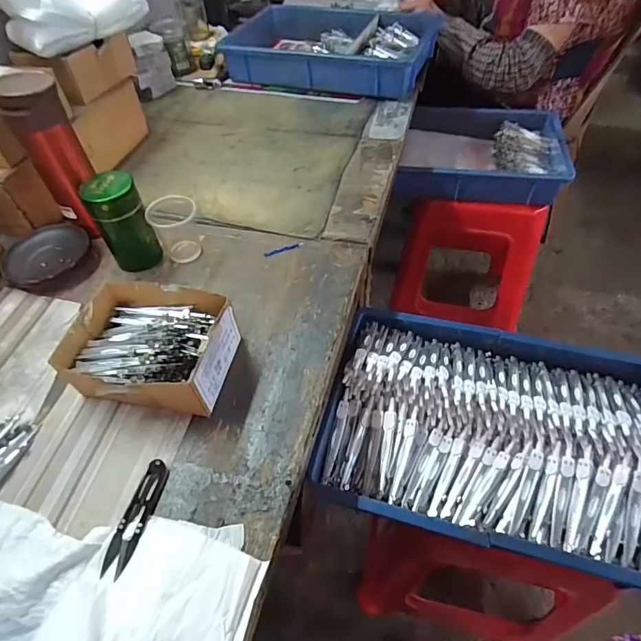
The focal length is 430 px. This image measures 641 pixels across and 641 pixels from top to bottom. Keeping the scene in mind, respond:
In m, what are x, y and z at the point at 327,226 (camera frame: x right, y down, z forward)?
(0.010, -0.136, 0.623)

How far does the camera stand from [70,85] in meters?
0.672

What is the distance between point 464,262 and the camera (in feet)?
4.495

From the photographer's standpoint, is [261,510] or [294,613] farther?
[294,613]

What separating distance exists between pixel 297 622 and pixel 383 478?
51.9cm

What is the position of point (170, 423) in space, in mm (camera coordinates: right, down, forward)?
(-157, 108, 441)

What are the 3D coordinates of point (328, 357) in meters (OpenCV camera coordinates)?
(0.009, 0.042, 0.485)

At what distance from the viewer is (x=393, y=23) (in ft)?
3.026

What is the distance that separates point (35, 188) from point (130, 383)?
0.388m

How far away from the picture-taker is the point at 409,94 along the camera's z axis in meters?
0.843

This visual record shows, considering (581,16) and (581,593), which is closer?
(581,593)

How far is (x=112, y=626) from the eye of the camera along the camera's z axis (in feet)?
1.072

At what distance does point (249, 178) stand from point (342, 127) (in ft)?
0.713

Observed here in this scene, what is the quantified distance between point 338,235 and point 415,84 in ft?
1.499

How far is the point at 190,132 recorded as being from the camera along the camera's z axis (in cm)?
81.3

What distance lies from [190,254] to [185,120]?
386 millimetres

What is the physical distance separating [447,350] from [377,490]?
21.8 centimetres

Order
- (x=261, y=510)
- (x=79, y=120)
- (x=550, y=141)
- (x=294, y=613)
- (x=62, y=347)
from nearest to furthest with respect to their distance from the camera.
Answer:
(x=261, y=510) < (x=62, y=347) < (x=79, y=120) < (x=294, y=613) < (x=550, y=141)

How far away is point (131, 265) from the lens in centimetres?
58.3

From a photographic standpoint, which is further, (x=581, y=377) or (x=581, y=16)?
(x=581, y=16)

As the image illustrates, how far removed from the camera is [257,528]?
37.3 cm

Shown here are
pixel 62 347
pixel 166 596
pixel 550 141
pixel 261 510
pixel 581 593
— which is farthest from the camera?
pixel 550 141

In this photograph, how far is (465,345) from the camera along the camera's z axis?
607mm
